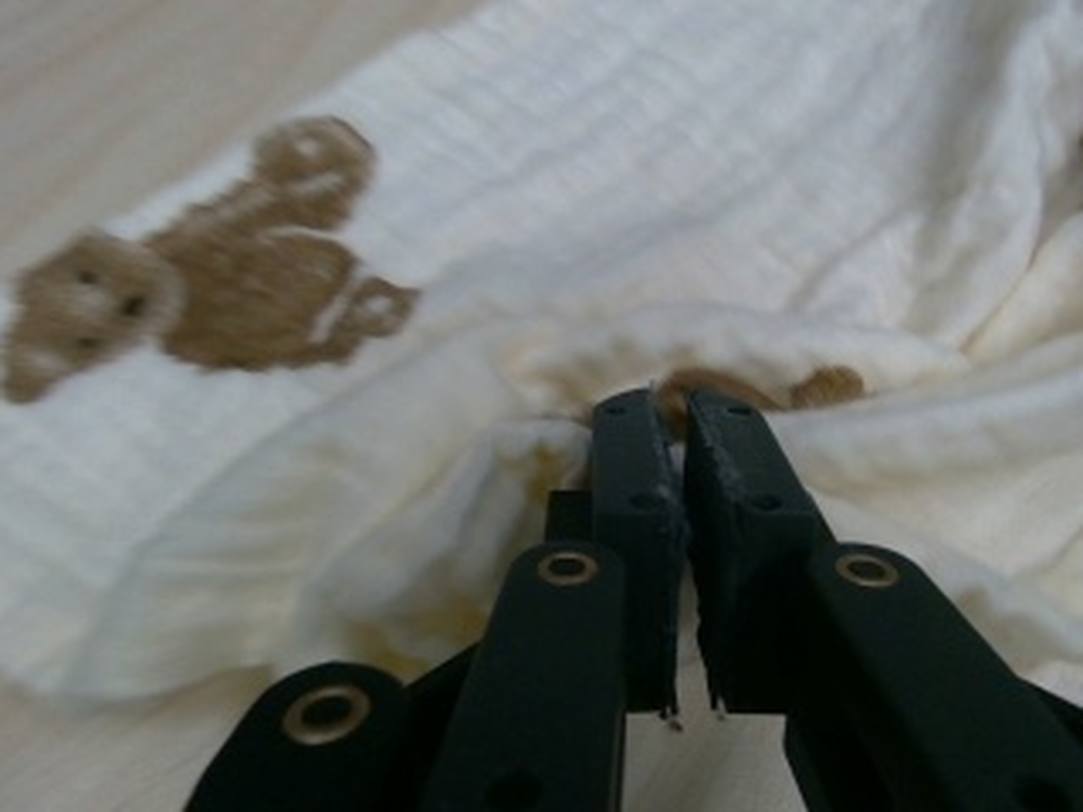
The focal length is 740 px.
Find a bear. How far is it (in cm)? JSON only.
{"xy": [235, 285], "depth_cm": 14.1}
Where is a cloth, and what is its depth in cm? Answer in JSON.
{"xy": [766, 194], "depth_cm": 15.2}
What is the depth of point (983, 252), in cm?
13.5
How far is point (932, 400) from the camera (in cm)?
10.3
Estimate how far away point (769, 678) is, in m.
0.08
